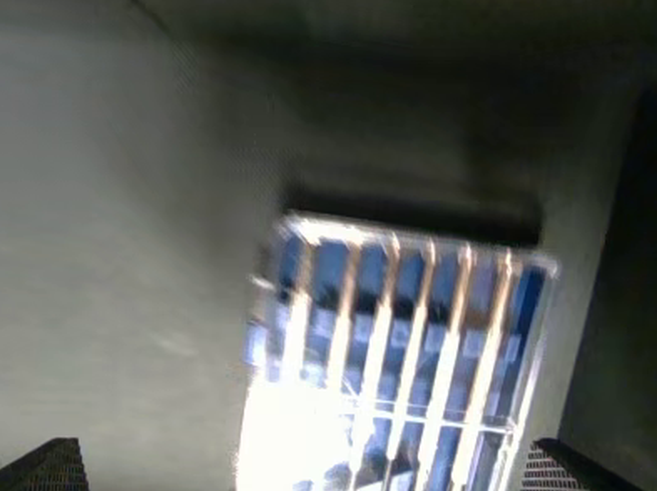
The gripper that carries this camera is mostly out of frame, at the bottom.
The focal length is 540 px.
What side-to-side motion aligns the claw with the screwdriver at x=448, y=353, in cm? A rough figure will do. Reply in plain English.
Compared with the fingertips, the screwdriver at x=448, y=353 sits off to the side by 4cm right.

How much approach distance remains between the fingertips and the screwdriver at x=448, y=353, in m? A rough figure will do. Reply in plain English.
The along-axis distance from the fingertips to the screwdriver at x=448, y=353 works out to 0.06m.

